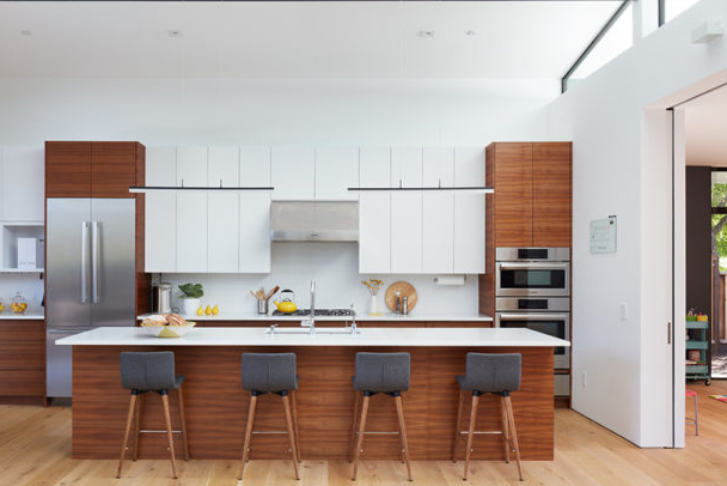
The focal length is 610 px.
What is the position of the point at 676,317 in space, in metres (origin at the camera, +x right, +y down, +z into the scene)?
(2.31, 0.55, 4.61)

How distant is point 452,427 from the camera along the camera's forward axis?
14.2ft

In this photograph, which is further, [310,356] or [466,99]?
[466,99]

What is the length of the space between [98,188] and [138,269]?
864 mm

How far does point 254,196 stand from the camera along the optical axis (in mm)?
6201

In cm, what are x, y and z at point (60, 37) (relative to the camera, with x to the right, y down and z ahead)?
(-270, -182, 536)

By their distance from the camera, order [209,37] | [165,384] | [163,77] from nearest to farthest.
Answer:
1. [165,384]
2. [209,37]
3. [163,77]

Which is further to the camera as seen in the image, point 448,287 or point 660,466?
point 448,287

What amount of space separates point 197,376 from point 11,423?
2114 mm

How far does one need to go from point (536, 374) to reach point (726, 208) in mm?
4707

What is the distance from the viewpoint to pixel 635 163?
4658 mm

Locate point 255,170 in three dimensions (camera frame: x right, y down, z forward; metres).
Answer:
(-1.10, -0.73, 6.18)

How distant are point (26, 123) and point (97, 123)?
2.44 ft

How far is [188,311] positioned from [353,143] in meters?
2.47

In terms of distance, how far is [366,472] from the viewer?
4039 mm

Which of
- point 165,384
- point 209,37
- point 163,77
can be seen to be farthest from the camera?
point 163,77

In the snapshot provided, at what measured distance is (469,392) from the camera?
4.32 metres

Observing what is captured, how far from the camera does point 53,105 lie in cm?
644

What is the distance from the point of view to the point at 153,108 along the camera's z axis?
652 cm

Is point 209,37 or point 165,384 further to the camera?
point 209,37

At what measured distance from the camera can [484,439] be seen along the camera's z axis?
4301 millimetres

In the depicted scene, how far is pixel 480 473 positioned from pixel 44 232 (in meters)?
4.60

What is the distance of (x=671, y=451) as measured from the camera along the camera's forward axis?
178 inches
